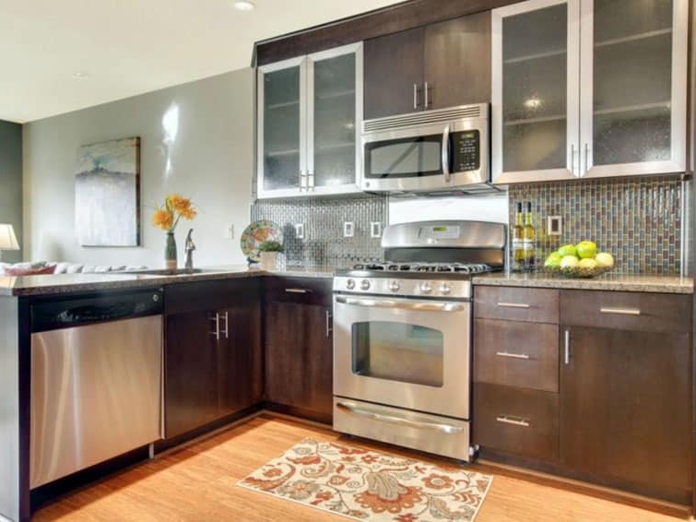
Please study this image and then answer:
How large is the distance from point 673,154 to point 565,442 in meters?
1.33

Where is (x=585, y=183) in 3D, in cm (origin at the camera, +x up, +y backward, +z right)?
(40, -245, 125)

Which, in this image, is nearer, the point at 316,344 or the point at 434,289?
the point at 434,289

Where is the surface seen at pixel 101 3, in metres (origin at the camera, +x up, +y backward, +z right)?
(1.49, -2.74, -1.42)

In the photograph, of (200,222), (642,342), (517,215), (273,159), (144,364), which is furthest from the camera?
(200,222)

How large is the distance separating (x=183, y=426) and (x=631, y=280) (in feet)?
7.32

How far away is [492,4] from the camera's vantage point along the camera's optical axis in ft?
7.93

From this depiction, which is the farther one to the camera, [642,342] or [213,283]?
[213,283]

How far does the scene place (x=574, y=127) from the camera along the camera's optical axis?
2219 mm

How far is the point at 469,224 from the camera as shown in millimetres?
2743

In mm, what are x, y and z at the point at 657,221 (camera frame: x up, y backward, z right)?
(193, -2305, 1529)

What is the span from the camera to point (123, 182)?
4512 mm

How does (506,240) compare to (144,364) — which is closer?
(144,364)

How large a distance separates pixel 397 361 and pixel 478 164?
1095mm

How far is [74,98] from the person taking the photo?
455cm

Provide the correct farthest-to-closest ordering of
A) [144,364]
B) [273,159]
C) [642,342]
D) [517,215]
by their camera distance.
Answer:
[273,159]
[517,215]
[144,364]
[642,342]

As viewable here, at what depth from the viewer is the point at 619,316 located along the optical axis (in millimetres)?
1910

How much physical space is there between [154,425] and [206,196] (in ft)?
7.14

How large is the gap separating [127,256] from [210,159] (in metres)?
1.42

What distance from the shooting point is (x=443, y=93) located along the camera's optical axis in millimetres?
2558

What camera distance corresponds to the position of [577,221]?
2483 mm

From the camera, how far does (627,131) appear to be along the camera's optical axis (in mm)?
2121

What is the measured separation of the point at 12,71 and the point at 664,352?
4833mm
